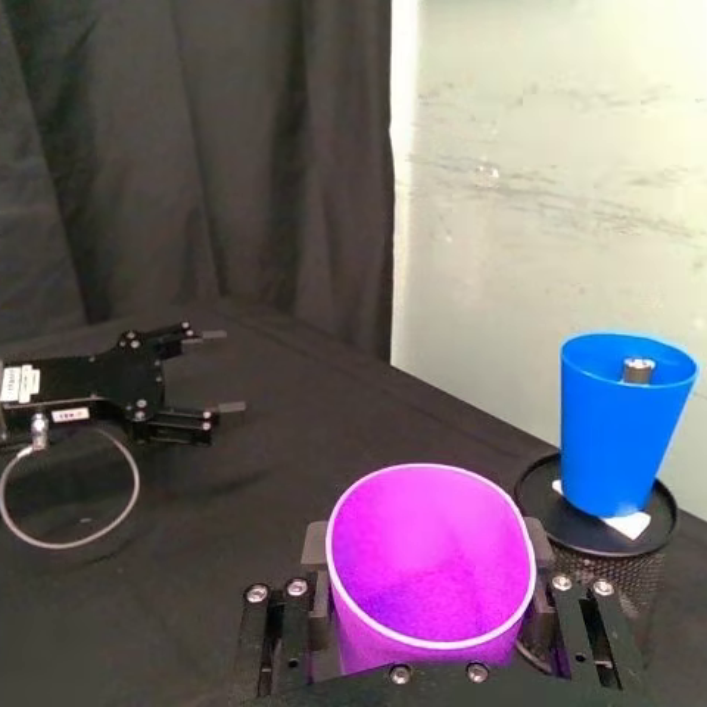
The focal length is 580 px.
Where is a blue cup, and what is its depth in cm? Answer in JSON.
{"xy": [619, 423], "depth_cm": 26.6}
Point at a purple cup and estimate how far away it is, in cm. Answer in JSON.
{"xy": [429, 548], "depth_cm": 16.7}
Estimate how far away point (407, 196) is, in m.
0.99
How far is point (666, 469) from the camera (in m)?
0.78
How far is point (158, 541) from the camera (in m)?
0.42
